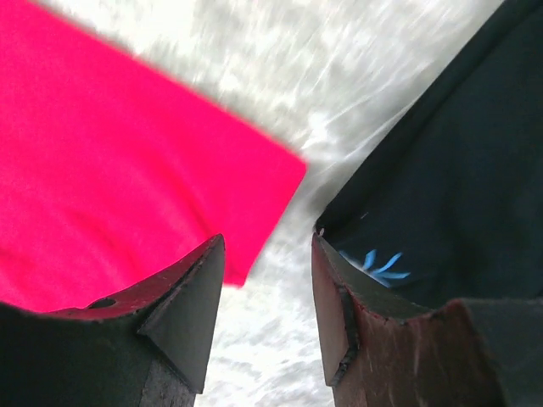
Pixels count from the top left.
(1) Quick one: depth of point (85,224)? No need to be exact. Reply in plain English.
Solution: Its depth is about 211 mm.
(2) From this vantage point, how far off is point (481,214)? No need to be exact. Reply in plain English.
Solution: Depth: 201 mm.
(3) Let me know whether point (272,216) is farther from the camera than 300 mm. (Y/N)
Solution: N.
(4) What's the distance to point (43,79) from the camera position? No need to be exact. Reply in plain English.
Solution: That's 171 mm.
